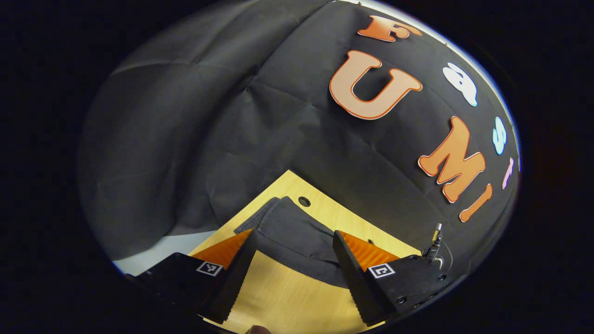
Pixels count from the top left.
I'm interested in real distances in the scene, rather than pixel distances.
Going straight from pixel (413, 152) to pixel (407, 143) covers 5.4 cm.
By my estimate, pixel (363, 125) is 52.9 cm from the camera.
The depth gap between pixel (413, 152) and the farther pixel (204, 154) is 12.4 cm.
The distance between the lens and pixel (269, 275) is 28.0 cm.
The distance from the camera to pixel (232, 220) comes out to 36.0 cm.
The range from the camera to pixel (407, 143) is 46.5 cm.
